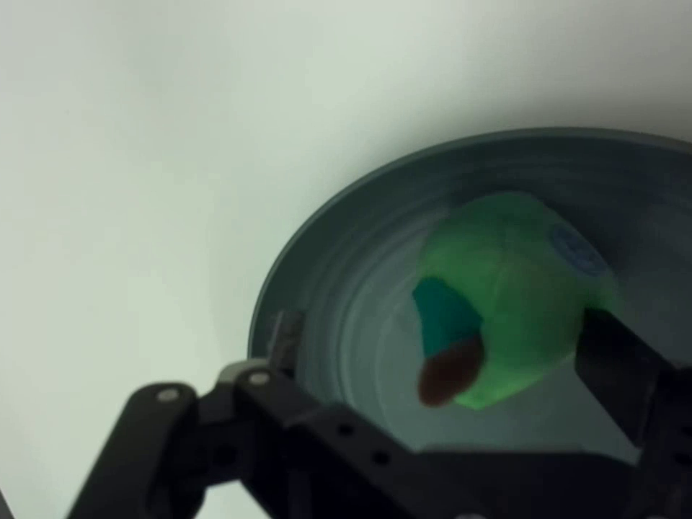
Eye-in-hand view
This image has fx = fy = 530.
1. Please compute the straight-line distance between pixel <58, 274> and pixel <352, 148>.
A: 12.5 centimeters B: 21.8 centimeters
B
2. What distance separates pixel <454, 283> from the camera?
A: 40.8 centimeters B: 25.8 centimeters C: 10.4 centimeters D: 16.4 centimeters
D
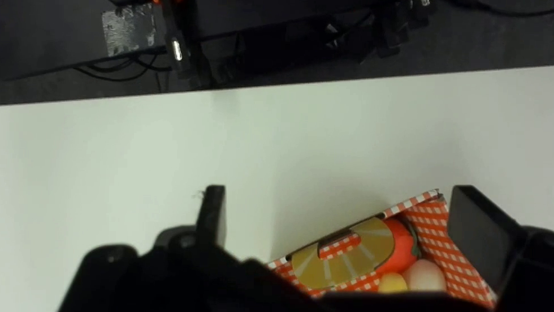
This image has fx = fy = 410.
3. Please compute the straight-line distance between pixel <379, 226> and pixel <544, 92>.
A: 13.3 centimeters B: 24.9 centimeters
B
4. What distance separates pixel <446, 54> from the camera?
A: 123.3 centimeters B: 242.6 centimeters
A
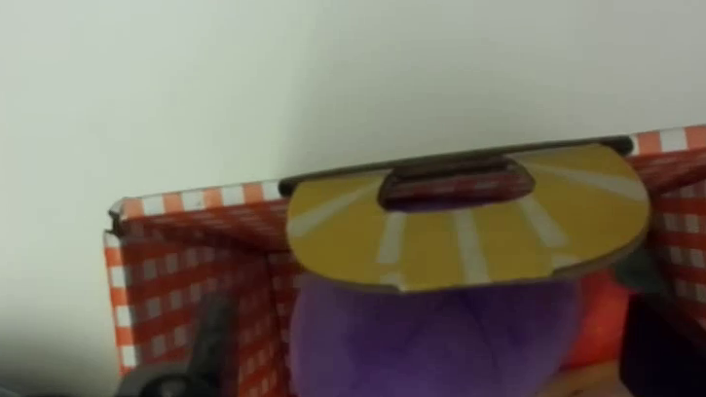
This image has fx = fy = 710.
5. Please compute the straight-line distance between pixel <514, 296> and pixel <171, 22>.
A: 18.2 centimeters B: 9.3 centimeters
A
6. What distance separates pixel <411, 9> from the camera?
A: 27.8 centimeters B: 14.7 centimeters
A
